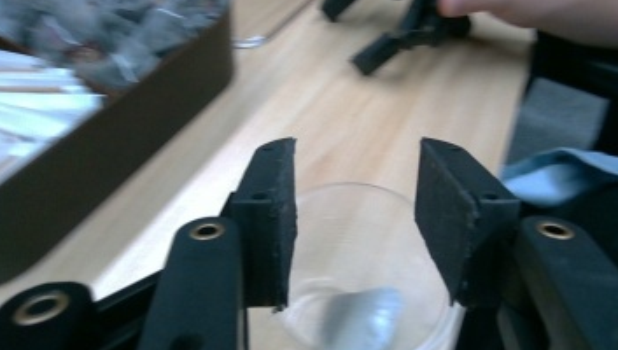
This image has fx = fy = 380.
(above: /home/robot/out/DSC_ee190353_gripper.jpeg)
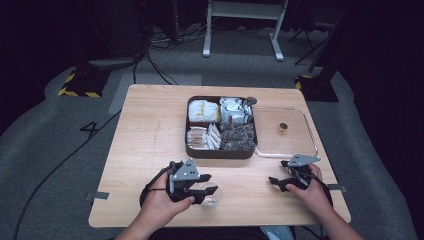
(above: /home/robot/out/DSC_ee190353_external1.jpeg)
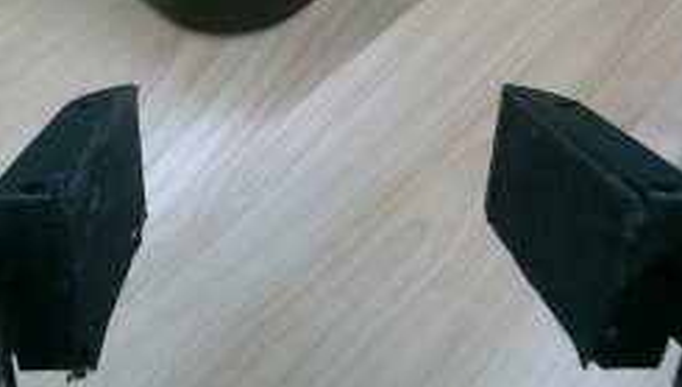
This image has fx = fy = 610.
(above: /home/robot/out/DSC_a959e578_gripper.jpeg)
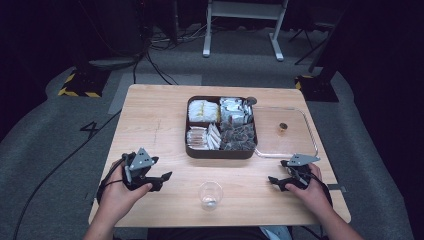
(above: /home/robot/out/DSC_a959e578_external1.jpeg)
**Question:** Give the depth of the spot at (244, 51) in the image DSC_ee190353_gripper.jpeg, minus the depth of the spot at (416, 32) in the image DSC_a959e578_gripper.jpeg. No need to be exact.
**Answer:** 89 millimeters

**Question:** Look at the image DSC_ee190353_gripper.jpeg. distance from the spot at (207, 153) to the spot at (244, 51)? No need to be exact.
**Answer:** About 118 millimeters

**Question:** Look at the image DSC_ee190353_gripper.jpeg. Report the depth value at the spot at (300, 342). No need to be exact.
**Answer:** About 204 millimeters

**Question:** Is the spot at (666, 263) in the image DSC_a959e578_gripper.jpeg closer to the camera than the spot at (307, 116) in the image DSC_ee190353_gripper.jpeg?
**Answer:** Yes

